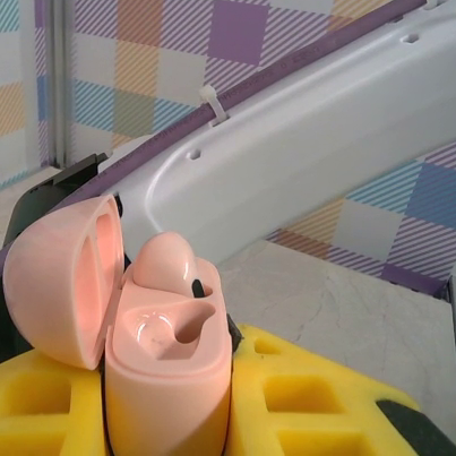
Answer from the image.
### Looking at this image, is the seated earbud placed to the right or the left of the pink charging case near column 77, row 308?
A) left
B) right
B

### The white arm housing doesn't move, so does the seated earbud have to travel farther from the camera or closer to the camera to get to it?
A) closer
B) farther
B

### which way does the white arm housing need to move to get to the seated earbud? left or right?
A) left
B) right
A

### Along the camera's depth axis, is the pink charging case near column 77, row 308 closer or farther than the white arm housing?
A) farther
B) closer
B

### Assuming the pink charging case near column 77, row 308 stays put, should the white arm housing be carried down or up in the picture to reach it?
A) down
B) up
A

### For moving the white arm housing to the seated earbud, state the direction in the image: up or down.
A) down
B) up
A

